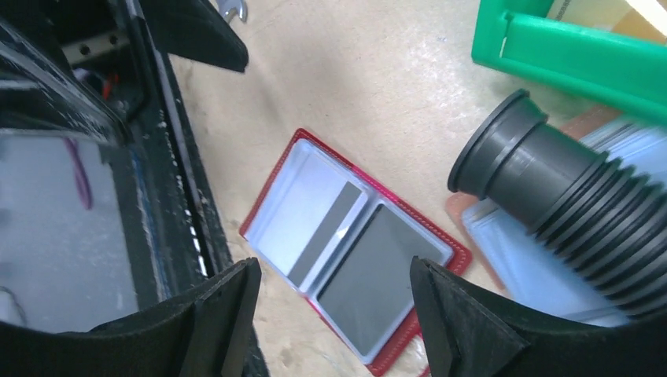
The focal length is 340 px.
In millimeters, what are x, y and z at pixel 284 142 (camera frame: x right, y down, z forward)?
(-46, -42, 285)

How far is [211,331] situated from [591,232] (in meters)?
0.130

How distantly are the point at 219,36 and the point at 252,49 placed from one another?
0.126 m

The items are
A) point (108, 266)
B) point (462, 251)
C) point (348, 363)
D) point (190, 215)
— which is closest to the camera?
point (462, 251)

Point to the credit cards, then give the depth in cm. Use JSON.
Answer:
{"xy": [310, 220], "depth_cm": 24.5}

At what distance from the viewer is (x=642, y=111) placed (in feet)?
0.466

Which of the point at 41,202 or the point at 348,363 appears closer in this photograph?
the point at 348,363

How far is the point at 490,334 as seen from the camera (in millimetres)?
72

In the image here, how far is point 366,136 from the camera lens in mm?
245

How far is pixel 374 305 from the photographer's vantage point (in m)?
0.219

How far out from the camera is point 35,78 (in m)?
0.138

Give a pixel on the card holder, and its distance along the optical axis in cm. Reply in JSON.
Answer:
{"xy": [299, 158], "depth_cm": 25.0}

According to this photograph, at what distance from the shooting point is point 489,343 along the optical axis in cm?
7.3

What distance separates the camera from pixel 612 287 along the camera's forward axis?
0.122m

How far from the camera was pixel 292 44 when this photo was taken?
29.0cm

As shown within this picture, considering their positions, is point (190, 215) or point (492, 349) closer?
point (492, 349)

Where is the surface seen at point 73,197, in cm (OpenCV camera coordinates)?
(-36.7, 0.7, 46.5)

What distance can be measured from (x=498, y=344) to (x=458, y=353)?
0.083 feet

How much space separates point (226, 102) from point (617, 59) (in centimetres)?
29.4

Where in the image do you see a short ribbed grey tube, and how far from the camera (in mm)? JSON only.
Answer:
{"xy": [550, 188], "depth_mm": 129}
